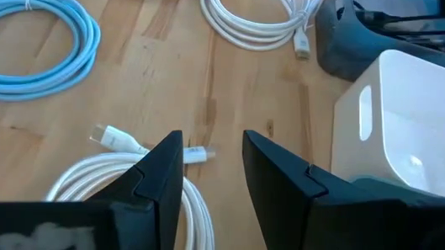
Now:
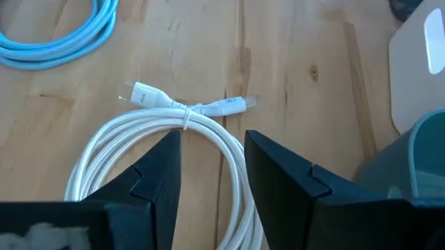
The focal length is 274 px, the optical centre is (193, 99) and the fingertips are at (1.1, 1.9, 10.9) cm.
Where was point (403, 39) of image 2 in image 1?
[344, 105]
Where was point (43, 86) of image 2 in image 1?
[15, 118]
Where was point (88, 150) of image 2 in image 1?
[56, 186]
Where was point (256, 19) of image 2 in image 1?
[224, 73]
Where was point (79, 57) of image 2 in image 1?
[54, 93]
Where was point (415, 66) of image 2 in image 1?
[351, 131]
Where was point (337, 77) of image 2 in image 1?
[289, 134]
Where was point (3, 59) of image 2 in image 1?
out of view
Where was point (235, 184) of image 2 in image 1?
[189, 231]
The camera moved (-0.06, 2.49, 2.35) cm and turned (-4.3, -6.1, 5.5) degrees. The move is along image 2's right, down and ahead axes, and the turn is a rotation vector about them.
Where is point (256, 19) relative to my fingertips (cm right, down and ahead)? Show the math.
Match in image 1: (224, 73)
Lens distortion: small
With the camera's turn undone = (224, 73) rotated by (4.3, 6.1, -5.5) degrees = (251, 47)
Disparity in y = 47 - 19 = 28 px
Pixels from centre = 47 - 99 = -52 px
Depth = (focal length * move down - pixels from centre * move ahead) / disparity = (274 * 2.49 - (-52) * 2.35) / 28 = (682.26 - (-122.2)) / 28 = 804.46 / 28 = 28.7 cm
Right of the camera = (x - centre x) * depth / focal length = (256 - 193) * 28.7 / 274 = 6.6 cm
Down from the camera = (y - centre y) * depth / focal length = (19 - 99) * 28.7 / 274 = -8.4 cm
Offset = (right, down, depth) - fingertips = (6.6, -8.4, 28.7) - (1.1, 1.9, 10.9) = (5.5, -10.3, 17.8) cm
If I closed now, would that point be between the fingertips? no
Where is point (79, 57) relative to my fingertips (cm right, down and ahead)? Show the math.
Match in image 1: (54, 93)
Lens distortion: small
With the camera's turn undone = (54, 93) rotated by (4.3, 6.1, -5.5) degrees = (88, 85)
Disparity in y = 85 - 57 = 28 px
Pixels from centre = 85 - 99 = -14 px
Depth = (focal length * move down - pixels from centre * move ahead) / disparity = (274 * 2.49 - (-14) * 2.35) / 28 = (682.26 - (-32.9)) / 28 = 715.16 / 28 = 25.5 cm
Right of the camera = (x - centre x) * depth / focal length = (79 - 193) * 25.5 / 274 = -10.6 cm
Down from the camera = (y - centre y) * depth / focal length = (57 - 99) * 25.5 / 274 = -3.9 cm
Offset = (right, down, depth) - fingertips = (-10.6, -3.9, 25.5) - (1.1, 1.9, 10.9) = (-11.7, -5.8, 14.6) cm
If I closed now, would that point be between the fingertips? no
